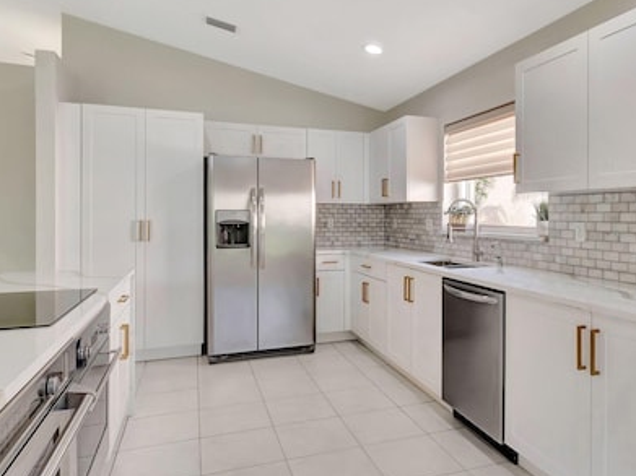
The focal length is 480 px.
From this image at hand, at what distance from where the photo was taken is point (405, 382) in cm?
352

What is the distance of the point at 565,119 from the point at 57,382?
2.28m

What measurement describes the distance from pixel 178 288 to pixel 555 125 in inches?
127

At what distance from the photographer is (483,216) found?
360 cm

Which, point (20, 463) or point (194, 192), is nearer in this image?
point (20, 463)

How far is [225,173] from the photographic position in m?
4.08

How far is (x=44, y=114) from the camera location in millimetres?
3888

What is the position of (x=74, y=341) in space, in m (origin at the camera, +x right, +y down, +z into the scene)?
(-0.76, 0.33, 1.66)

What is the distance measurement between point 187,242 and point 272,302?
0.88 m

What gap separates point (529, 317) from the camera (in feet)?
6.89

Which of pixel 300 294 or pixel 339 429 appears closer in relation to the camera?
pixel 339 429

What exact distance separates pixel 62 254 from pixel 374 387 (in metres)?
2.61

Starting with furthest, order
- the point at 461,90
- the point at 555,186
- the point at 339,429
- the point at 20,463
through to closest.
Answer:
the point at 461,90
the point at 339,429
the point at 555,186
the point at 20,463

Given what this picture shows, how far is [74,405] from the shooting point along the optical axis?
60.9 inches

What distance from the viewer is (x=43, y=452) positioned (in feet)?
4.17

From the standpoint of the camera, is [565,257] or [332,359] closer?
[565,257]

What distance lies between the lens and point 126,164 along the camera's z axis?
4121 millimetres

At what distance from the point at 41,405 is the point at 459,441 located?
207 cm

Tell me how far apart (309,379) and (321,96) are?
2961 millimetres

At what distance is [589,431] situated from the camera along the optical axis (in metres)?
1.78

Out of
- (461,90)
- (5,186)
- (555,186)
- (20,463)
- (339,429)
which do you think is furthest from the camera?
(5,186)

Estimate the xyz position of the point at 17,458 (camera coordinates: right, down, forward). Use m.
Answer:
(-0.62, 0.46, 1.12)

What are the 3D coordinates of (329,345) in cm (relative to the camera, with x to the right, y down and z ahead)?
(13, 101, 459)
